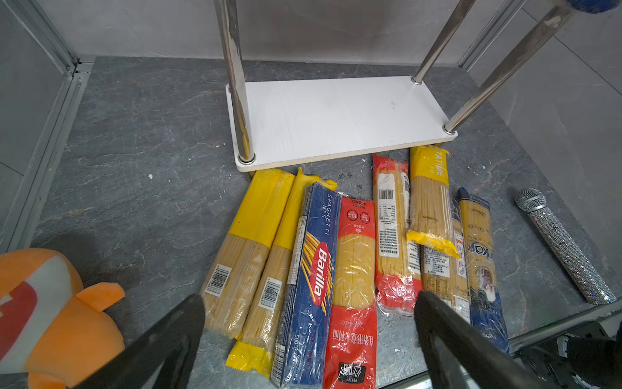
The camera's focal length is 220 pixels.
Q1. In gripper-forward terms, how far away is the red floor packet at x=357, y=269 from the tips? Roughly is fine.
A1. Approx. 0.20 m.

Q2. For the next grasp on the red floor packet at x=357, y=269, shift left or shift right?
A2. Right.

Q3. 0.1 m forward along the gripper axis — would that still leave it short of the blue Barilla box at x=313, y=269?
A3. Yep.

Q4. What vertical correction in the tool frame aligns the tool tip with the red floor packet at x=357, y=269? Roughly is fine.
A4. 0.19 m down.

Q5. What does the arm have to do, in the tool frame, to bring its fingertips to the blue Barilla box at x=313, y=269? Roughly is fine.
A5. 0.01 m right / 0.16 m down / 0.17 m forward.

